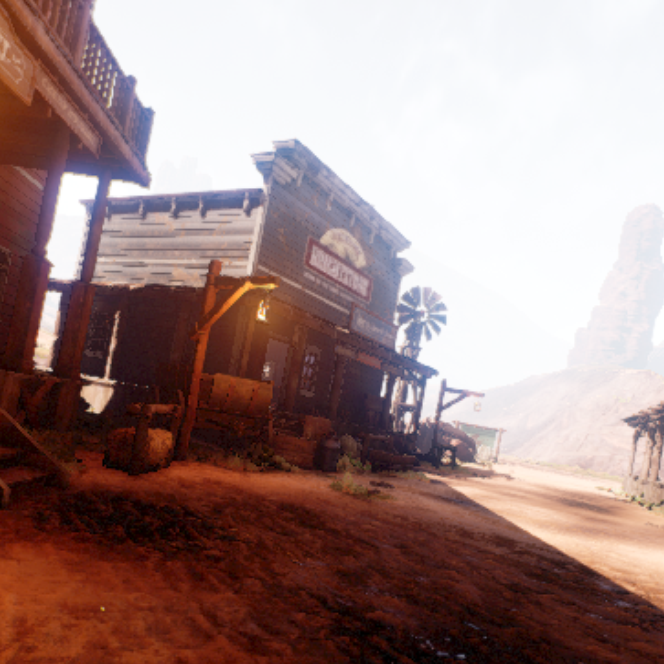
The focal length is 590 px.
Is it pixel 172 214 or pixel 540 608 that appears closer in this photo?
pixel 540 608

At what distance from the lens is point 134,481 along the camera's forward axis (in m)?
6.66

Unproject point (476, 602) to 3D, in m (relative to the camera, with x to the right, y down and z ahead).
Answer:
(1.10, 2.09, 4.41)

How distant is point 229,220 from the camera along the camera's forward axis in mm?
17681

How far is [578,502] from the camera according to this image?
17.3 metres

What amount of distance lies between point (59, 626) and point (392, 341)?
1864cm

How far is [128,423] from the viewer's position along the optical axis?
11926 mm

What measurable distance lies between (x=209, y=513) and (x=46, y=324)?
258 feet

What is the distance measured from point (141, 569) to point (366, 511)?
474 centimetres

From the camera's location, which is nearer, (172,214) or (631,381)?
(172,214)

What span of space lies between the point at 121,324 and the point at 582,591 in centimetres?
1413

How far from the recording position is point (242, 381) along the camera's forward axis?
10.2 metres

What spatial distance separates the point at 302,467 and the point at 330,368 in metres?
9.44

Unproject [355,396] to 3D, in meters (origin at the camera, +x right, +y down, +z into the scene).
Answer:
(0.86, 2.63, 23.12)

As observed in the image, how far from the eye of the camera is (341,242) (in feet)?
69.4

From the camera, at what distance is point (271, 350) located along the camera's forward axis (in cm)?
2820

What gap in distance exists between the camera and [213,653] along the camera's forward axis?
8.47 ft

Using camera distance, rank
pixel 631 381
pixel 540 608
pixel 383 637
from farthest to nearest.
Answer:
pixel 631 381
pixel 540 608
pixel 383 637

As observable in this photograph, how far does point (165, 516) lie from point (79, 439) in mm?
4481

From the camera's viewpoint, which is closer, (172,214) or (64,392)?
(64,392)

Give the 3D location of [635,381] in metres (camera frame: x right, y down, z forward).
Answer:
(34.49, 6.07, 69.59)

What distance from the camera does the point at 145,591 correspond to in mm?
3215

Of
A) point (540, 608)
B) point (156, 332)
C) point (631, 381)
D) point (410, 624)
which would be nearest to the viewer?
point (410, 624)
